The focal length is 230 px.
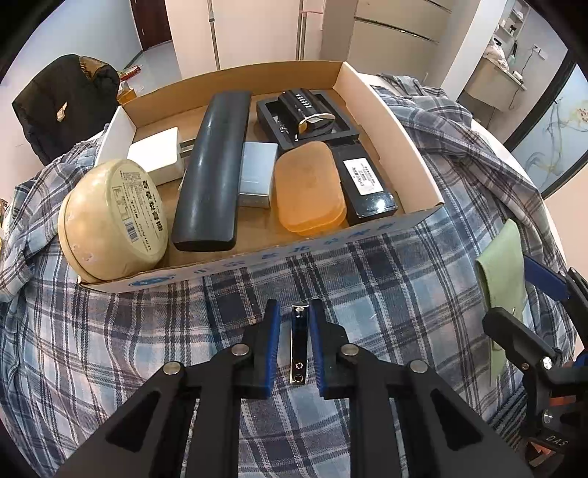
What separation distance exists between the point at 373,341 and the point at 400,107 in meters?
0.231

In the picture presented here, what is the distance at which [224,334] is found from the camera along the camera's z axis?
0.128 meters

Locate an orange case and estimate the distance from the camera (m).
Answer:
(309, 187), 0.134 m

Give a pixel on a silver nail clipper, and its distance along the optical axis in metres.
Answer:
(298, 342), 0.126 metres

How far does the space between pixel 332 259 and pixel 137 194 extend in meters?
0.130

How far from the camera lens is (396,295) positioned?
14.2 cm

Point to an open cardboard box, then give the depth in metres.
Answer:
(404, 147), 0.145 metres

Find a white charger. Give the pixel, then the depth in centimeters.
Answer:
[158, 154], 14.3 centimeters

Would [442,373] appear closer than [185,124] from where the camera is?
Yes

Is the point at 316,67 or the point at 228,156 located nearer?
the point at 228,156

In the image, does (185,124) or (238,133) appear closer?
(238,133)

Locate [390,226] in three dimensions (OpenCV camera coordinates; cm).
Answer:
(6.3, -1.4, 13.7)

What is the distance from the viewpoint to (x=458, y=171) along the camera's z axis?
18.9cm

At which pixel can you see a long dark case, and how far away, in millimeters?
(213, 165), 127 millimeters

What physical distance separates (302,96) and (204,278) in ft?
0.499

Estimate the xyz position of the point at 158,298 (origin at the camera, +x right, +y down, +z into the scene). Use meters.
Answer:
(-0.091, 0.034, 0.130)

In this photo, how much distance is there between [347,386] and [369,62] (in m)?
1.331

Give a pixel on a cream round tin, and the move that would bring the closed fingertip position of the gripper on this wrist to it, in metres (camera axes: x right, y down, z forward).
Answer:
(110,220), offset (-0.086, -0.048, -0.051)

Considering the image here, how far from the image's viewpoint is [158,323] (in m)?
0.124

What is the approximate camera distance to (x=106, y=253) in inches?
3.29

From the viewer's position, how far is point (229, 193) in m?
0.122

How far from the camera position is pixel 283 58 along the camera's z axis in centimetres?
111.2

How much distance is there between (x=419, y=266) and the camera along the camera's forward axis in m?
0.151
